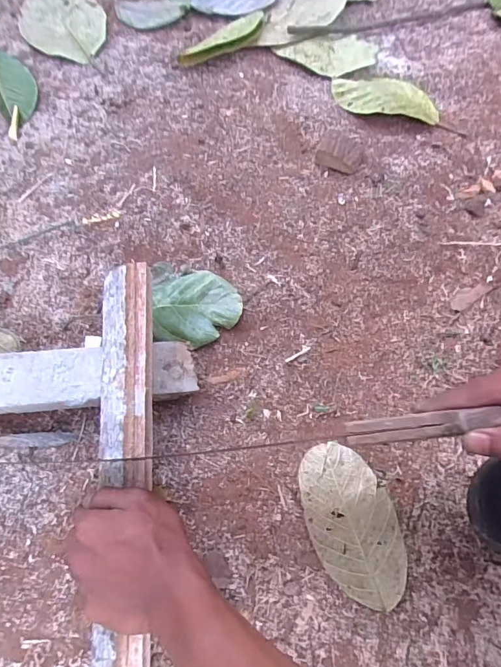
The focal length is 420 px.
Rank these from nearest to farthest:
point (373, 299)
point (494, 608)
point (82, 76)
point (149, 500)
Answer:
1. point (149, 500)
2. point (494, 608)
3. point (373, 299)
4. point (82, 76)

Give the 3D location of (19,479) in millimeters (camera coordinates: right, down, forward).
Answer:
(-245, 155, 425)

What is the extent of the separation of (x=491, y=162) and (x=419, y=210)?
14.6 centimetres

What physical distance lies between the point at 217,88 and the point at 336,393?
51.1 centimetres

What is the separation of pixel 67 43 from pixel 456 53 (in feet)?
2.07

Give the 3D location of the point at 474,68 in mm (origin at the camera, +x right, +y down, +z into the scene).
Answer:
(344, -407, 676)

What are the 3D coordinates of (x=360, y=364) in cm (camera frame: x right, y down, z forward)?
(12.3, 3.6, 47.8)

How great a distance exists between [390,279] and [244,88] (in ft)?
1.28

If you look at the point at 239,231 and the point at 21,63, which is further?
the point at 21,63

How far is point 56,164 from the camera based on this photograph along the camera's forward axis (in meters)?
0.60

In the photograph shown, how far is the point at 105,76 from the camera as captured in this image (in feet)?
2.21

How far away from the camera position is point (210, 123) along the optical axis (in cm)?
63.4

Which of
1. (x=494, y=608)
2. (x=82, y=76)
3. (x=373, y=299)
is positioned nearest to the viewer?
(x=494, y=608)

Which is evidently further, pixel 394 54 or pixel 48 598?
pixel 394 54

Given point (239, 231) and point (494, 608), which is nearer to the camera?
point (494, 608)

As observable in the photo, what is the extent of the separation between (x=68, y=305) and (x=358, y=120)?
486 millimetres

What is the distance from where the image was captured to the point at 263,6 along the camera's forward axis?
2.384 feet

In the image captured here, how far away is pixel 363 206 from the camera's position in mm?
564

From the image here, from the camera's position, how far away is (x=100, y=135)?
62.9 cm

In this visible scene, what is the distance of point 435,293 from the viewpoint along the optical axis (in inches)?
20.15

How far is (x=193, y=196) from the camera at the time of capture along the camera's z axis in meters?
0.58

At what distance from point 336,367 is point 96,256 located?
0.33 m

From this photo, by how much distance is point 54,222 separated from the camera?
1.829 feet
